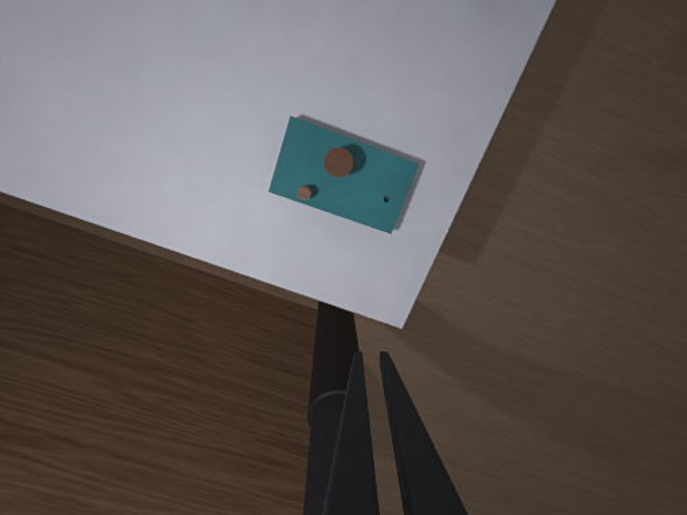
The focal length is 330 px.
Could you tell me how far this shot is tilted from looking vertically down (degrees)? 15
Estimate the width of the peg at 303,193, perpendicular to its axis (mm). 15
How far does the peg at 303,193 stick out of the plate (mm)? 19
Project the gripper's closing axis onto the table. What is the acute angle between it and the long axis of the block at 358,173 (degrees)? 19
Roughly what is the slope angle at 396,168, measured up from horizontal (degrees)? 0
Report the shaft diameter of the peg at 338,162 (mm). 31
